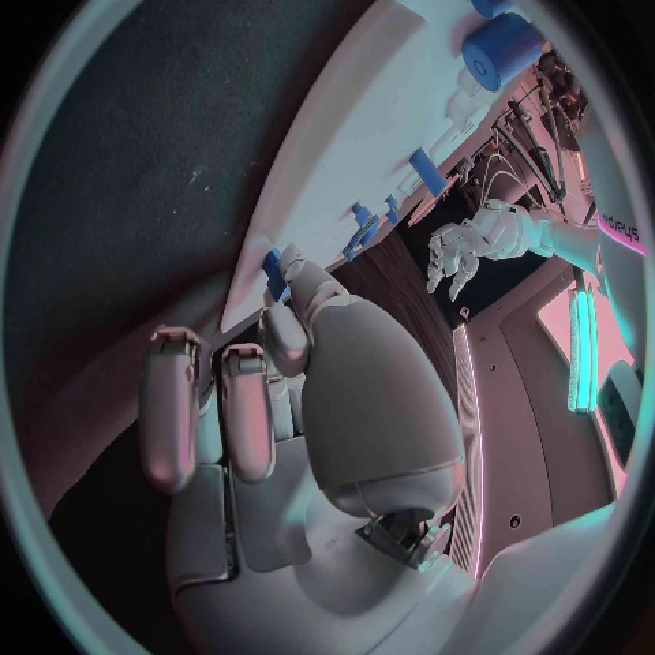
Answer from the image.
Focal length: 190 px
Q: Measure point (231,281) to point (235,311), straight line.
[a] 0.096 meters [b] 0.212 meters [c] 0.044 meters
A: c
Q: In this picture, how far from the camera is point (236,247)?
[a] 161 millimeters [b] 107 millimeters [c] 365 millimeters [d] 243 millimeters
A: b
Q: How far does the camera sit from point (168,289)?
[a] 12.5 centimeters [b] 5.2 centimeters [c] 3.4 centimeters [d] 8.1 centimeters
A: d
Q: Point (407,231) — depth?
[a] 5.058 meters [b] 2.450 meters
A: b
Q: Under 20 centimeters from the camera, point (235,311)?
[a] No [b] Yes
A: b
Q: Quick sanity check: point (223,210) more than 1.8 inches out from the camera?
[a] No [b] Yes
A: b
